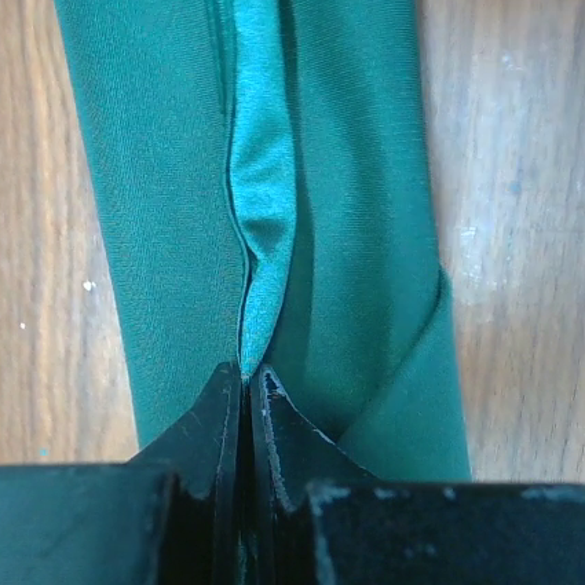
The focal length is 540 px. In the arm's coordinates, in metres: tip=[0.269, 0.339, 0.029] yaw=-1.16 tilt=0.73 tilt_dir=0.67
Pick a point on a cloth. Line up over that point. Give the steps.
Cloth: at (248, 102)
Going straight down, the gripper lands at: (260, 358)
Error right in the picture: about -0.001 m
Error up in the picture: about 0.073 m
Picture right, in the arm's axes = (cos(yaw), sin(yaw)) = (cos(-1.16), sin(-1.16)) = (0.399, -0.917)
Picture up, in the arm's axes = (-sin(yaw), cos(yaw)) = (0.917, 0.399)
Move = error right * picture right + error up * picture up = -0.001 * (0.399, -0.917) + 0.073 * (0.917, 0.399) = (0.067, 0.030) m
New position = tip + move = (0.269, 0.339) + (0.067, 0.030) = (0.336, 0.369) m
Length of the move = sqrt(0.067^2 + 0.030^2) = 0.073 m
Lined up already (within 0.02 m)? 0.073 >= 0.02, so no
